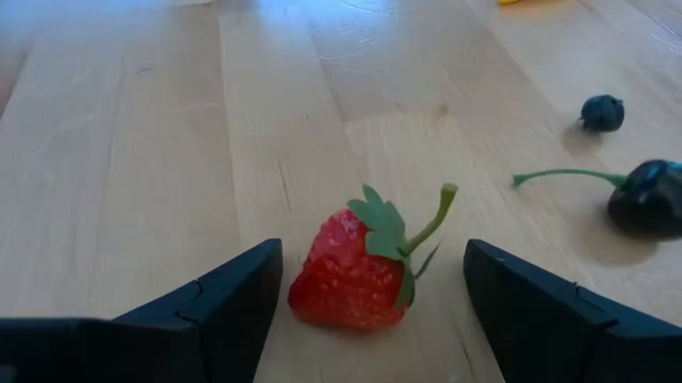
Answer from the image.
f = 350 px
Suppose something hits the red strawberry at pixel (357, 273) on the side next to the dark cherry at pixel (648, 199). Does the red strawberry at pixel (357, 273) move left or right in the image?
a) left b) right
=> a)
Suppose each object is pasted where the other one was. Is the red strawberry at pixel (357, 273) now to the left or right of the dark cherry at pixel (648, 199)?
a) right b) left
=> a)
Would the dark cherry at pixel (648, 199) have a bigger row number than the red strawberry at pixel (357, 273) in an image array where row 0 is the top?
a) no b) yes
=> a)
